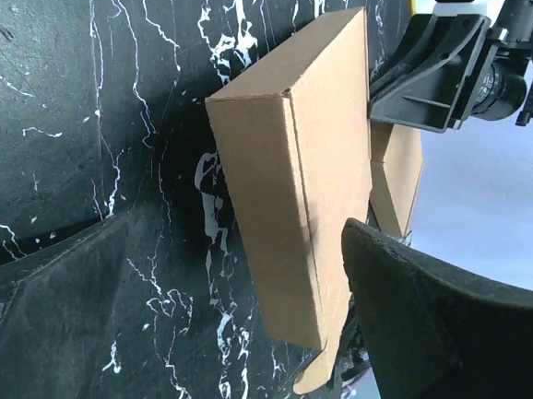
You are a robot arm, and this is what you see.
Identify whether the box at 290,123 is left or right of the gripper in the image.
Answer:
Right!
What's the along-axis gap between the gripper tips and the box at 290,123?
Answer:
Roughly 0.4in.
